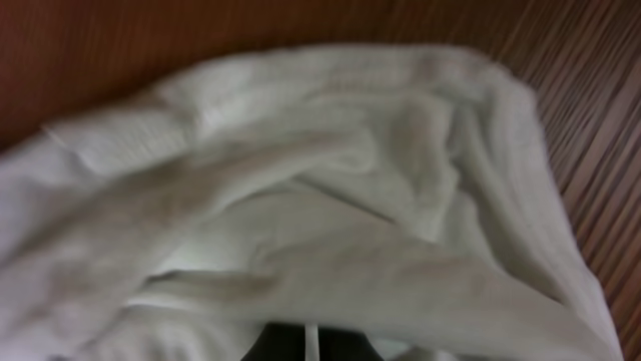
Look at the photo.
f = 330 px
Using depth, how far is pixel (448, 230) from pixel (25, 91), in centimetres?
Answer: 14.5 centimetres.
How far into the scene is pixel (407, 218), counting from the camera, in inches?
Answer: 3.8 inches.
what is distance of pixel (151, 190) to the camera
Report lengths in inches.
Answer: 3.3 inches.
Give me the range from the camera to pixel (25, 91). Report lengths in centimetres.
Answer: 10.9 centimetres.
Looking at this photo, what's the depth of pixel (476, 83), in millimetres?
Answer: 89 millimetres.
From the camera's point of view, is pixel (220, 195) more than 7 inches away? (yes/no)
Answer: No.
